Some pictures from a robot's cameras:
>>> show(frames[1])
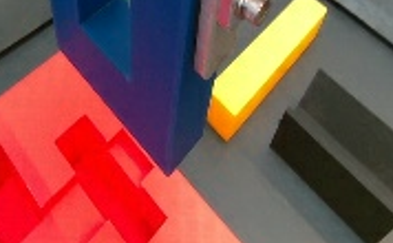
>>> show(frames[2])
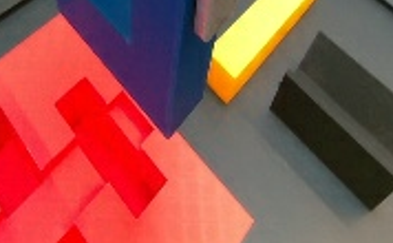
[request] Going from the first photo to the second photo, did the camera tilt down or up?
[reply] down
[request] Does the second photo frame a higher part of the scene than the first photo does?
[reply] no
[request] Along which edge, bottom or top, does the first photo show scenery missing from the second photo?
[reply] top
